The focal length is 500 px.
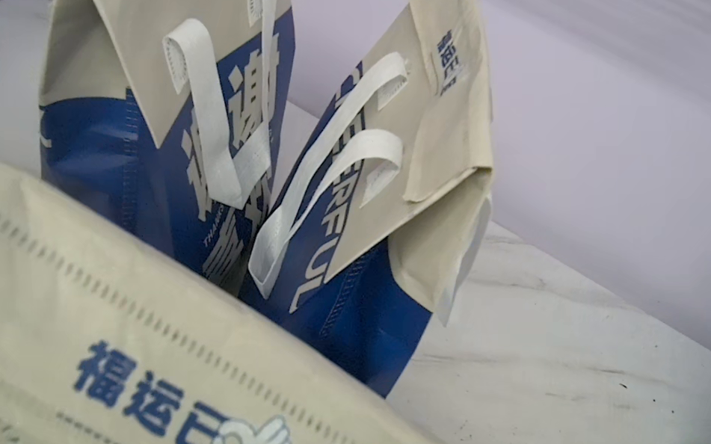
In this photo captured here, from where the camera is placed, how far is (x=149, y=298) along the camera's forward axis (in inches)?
3.18

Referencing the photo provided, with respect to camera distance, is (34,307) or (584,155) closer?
(34,307)

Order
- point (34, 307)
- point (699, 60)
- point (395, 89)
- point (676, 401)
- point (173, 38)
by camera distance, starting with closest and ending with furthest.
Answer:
point (34, 307), point (173, 38), point (395, 89), point (699, 60), point (676, 401)

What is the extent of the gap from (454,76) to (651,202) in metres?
0.430

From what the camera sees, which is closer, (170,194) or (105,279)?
(105,279)

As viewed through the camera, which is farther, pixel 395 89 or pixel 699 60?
pixel 699 60

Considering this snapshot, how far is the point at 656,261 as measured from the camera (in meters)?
0.618

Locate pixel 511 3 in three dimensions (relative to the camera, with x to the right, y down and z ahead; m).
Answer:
(0.147, -0.198, 0.540)

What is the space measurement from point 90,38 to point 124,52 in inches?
1.58

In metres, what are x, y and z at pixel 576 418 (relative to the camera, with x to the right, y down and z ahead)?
(0.195, 0.168, 0.486)

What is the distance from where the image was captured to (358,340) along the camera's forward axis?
26.8 cm

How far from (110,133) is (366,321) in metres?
0.179

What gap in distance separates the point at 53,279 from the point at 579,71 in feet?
1.843

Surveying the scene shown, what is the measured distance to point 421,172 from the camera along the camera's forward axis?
0.207 m

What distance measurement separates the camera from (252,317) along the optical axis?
89 millimetres

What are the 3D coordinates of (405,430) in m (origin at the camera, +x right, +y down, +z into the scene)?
(0.009, 0.036, 0.092)

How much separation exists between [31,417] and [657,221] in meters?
0.639

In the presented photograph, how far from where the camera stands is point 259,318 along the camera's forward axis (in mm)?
89

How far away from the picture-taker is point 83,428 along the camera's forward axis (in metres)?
0.078

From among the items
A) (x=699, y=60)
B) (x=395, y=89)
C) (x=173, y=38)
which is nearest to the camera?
(x=173, y=38)

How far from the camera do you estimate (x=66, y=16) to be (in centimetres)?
21.3

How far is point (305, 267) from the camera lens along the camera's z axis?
0.846ft

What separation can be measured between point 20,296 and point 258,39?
298mm
